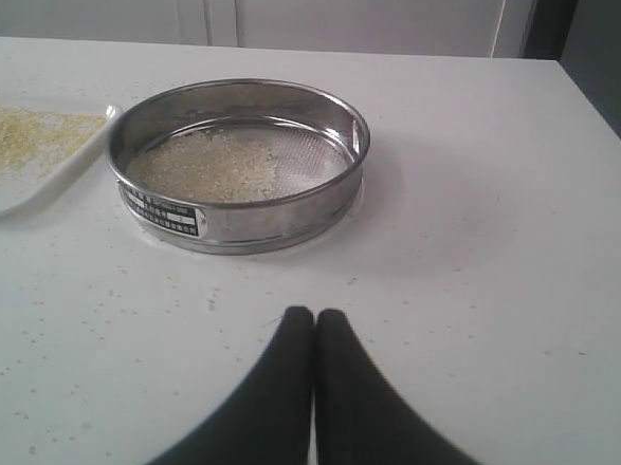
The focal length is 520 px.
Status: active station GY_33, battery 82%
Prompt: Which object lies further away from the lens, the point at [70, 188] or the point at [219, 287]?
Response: My answer is the point at [70, 188].

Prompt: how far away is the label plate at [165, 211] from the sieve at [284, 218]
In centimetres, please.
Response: Estimated: 8.0 centimeters.

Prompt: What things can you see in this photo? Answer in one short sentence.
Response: A round metal sieve holding tan grains, a white tray with yellowish bits and a dark gripper are seen at a white table.

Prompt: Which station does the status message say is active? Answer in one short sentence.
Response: The active station is GY_33.

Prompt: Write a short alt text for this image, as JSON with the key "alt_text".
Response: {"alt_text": "A robot gripper's view of a white tabletop with a round metal sieve and a white tray at the left edge."}

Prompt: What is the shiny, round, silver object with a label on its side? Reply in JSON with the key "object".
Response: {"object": "sieve"}

